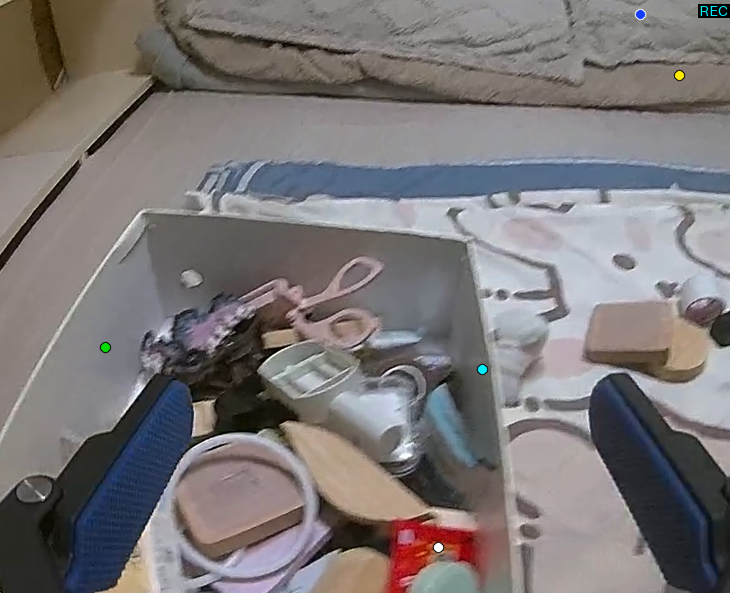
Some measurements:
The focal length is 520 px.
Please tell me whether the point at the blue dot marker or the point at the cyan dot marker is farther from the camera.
the point at the blue dot marker
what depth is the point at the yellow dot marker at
75.7cm
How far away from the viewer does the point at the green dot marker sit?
33.9cm
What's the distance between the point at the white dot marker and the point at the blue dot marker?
91.9cm
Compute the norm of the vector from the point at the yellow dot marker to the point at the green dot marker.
96.4cm
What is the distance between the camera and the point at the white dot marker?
24.6cm
